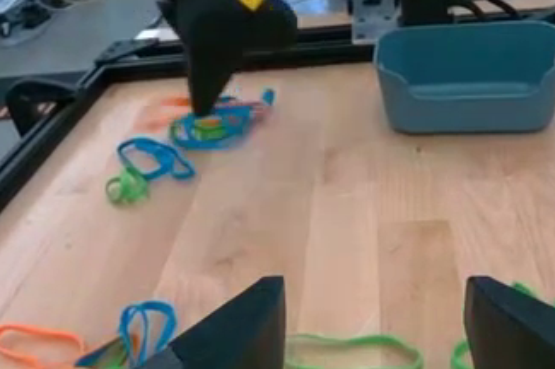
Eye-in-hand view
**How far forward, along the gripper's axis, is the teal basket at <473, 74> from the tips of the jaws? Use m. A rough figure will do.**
0.42 meters

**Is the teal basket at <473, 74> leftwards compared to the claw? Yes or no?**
no

